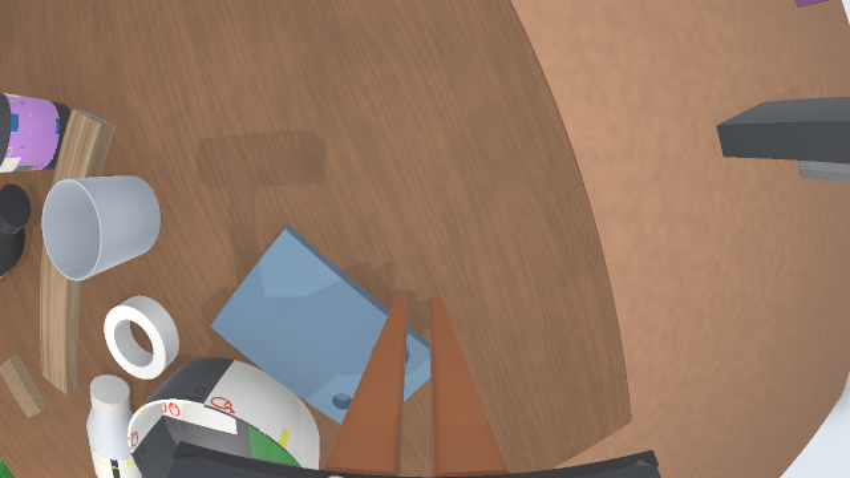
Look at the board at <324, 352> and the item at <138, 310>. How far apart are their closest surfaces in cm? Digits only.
3.3
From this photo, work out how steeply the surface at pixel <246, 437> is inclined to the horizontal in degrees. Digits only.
0
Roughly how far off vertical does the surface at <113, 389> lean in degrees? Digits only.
0
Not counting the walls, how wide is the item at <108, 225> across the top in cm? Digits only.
4.7
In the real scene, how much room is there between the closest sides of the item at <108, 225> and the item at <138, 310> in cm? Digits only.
2.6
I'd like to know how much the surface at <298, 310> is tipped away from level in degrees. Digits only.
0
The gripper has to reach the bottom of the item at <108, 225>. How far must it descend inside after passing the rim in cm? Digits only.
5.2
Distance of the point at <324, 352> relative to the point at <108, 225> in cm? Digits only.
13.1
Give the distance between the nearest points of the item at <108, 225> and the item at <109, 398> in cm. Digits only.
9.1
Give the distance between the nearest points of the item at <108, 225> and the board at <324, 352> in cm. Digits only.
5.9
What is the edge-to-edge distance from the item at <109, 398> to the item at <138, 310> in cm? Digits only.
2.2
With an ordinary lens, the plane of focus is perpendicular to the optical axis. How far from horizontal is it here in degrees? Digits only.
13
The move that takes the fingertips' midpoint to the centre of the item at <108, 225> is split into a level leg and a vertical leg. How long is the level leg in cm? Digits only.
17.2
